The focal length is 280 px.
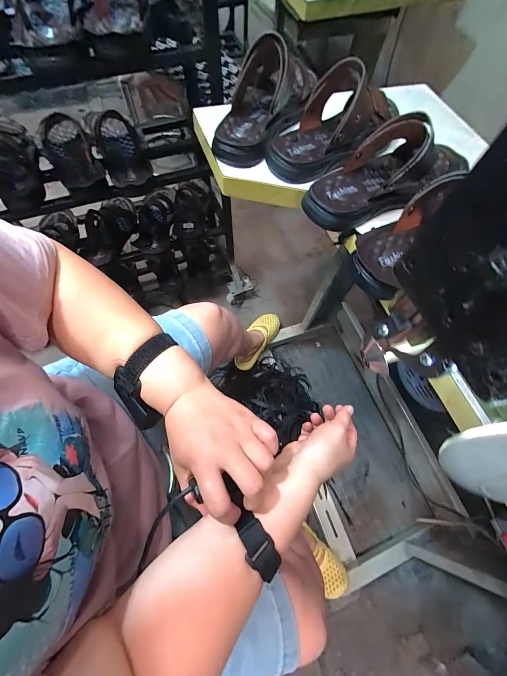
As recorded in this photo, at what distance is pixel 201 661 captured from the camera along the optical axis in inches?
7.77

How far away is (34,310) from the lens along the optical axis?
0.261m

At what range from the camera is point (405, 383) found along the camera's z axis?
18.73 inches

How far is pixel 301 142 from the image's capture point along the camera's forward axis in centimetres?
47.8

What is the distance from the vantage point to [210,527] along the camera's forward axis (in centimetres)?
26.0

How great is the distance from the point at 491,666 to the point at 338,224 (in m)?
1.186

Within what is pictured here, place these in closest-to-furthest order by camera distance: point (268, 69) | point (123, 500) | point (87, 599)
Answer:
1. point (87, 599)
2. point (123, 500)
3. point (268, 69)

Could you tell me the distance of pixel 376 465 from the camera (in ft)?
3.155

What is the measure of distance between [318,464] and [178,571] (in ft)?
0.514

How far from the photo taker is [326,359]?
1.131 meters

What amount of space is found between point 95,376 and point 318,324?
0.845 m

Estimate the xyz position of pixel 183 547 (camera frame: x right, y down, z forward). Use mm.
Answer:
(-62, 187, 251)

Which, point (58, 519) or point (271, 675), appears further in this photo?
point (271, 675)

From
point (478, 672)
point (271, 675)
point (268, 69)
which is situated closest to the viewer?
point (271, 675)

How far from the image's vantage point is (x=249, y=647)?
39.8 cm

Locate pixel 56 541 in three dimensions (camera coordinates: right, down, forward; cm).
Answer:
(-13.6, 14.0, 19.4)

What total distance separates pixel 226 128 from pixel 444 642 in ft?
4.430

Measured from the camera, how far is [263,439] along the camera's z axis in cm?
26.7

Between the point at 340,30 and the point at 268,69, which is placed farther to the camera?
the point at 340,30

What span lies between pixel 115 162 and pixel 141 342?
0.611 metres

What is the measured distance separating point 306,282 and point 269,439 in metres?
1.018

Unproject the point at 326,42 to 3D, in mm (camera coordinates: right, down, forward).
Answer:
(225, -905, 863)

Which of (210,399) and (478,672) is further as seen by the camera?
(478,672)
